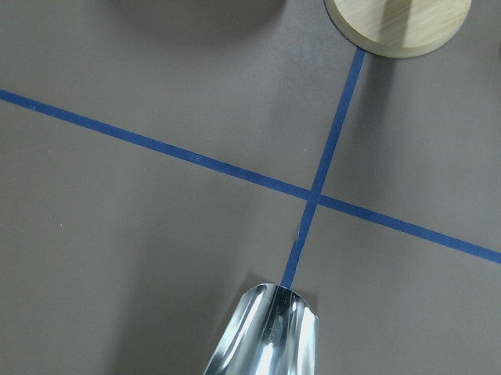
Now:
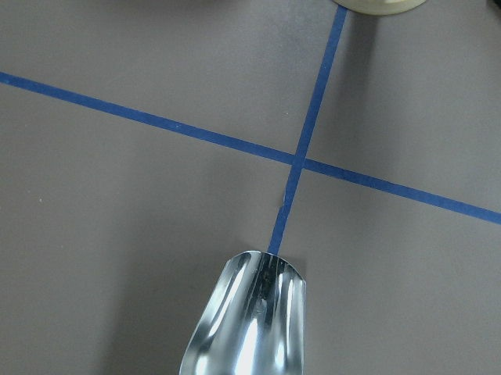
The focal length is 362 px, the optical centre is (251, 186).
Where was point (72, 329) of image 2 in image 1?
[86, 353]
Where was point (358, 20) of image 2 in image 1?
[375, 62]
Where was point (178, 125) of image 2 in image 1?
[198, 157]
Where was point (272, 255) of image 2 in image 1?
[285, 289]
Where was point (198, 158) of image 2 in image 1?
[216, 190]
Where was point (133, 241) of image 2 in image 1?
[150, 269]
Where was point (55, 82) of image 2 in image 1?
[81, 110]
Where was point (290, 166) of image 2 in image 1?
[305, 201]
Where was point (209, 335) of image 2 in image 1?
[222, 367]
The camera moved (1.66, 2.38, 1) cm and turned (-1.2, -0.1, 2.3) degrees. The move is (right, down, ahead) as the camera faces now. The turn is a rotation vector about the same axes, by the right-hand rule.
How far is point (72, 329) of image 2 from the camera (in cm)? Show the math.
Match in image 1: (86, 353)
Lens distortion: small
With the camera's turn undone = (86, 353) rotated by (1.2, 0.1, -2.3) degrees = (95, 350)
Disparity in x = 95 - 72 = 23 px
Pixels from centre = 95 - 251 = -156 px
Depth = (focal length * move right - pixels from centre * move ahead) / disparity = (362 * 1.66 - (-156) * 1) / 23 = (600.92 - (-156)) / 23 = 756.92 / 23 = 32.9 cm
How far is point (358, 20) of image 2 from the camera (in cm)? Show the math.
Match in image 1: (375, 62)
Lens distortion: small
With the camera's turn undone = (375, 62) rotated by (1.2, 0.1, -2.3) degrees = (371, 48)
Disparity in y = 48 - 20 = 28 px
Pixels from centre = 48 - 186 = -138 px
Depth = (focal length * move down - pixels from centre * move ahead) / disparity = (362 * 2.38 - (-138) * 1) / 28 = (861.56 - (-138)) / 28 = 999.56 / 28 = 35.7 cm
